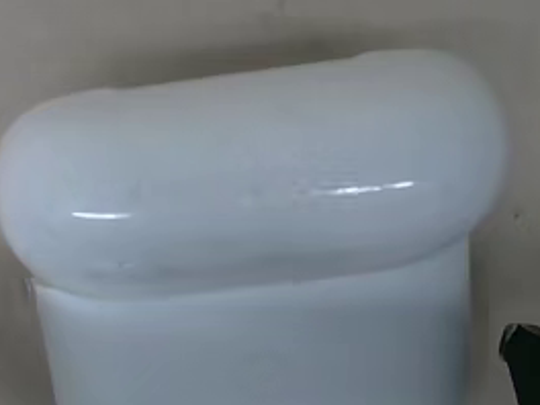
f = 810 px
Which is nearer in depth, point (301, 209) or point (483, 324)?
point (301, 209)
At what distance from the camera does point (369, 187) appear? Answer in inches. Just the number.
3.2
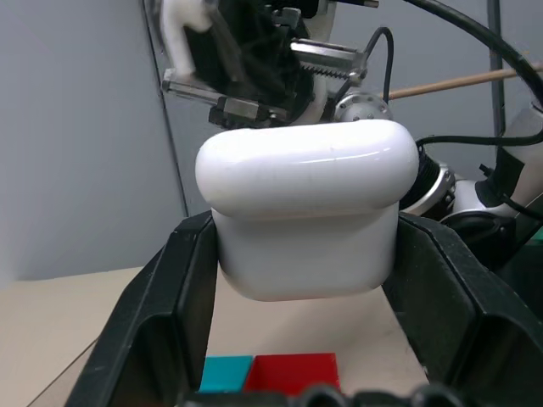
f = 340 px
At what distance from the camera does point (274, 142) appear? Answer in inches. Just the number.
2.8
